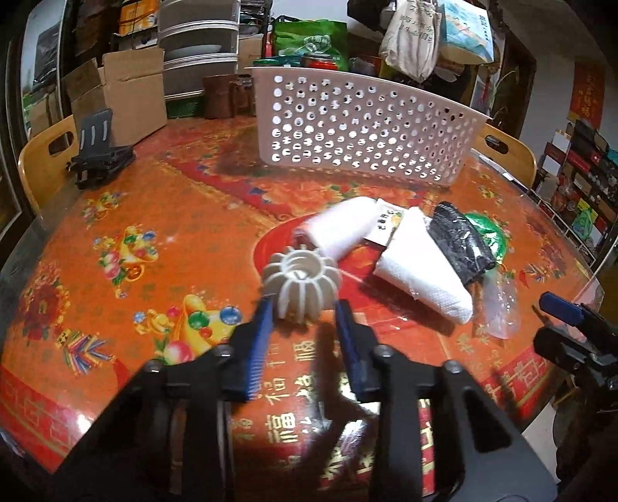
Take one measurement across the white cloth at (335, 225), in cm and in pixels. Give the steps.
Physical size ≈ 3.3 cm
Endpoints: (325, 211), (353, 248)
Apparent size = √((353 − 325)² + (248 − 211)²) = 46 px
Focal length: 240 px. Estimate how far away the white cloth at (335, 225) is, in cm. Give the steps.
Distance from the camera = focal length × physical size ÷ apparent size = 240 × 3.3 ÷ 46 = 17.2 cm
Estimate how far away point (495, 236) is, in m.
0.17
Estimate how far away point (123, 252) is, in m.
0.16
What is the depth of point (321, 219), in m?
0.16
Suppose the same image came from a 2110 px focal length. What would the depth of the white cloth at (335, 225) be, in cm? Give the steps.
Distance from the camera = focal length × physical size ÷ apparent size = 2110 × 3.3 ÷ 46 = 151.4 cm
